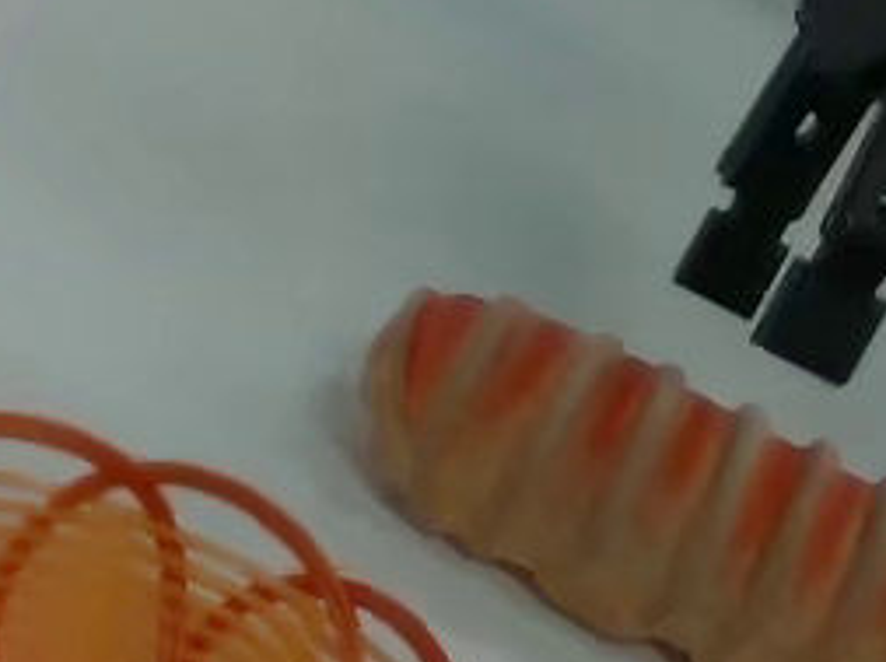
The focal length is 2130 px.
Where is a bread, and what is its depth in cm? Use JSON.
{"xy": [562, 457], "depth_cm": 39.3}
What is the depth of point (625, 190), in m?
0.570
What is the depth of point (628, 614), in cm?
39.2
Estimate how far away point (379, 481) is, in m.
0.414
